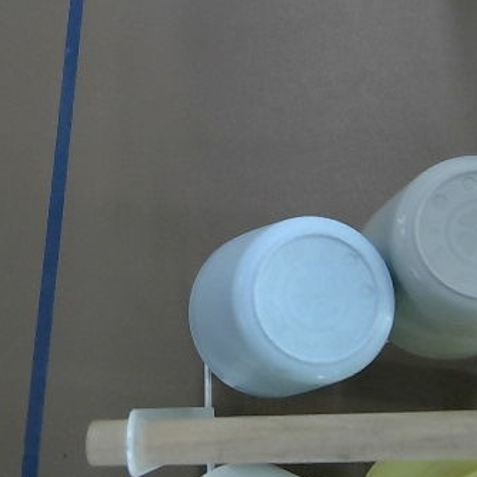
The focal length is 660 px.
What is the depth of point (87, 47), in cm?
44.7
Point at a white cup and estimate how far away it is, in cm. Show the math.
Location: (290, 310)
Endpoints: (265, 228), (317, 386)
Apparent size = sqrt((317 - 265)^2 + (386 - 228)^2) = 166 px
Physical size: about 5.6 cm
Depth = focal length * physical size / apparent size = 660 * 5.6 / 166 = 22.3 cm
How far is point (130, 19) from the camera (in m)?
0.447
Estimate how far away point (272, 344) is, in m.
0.218
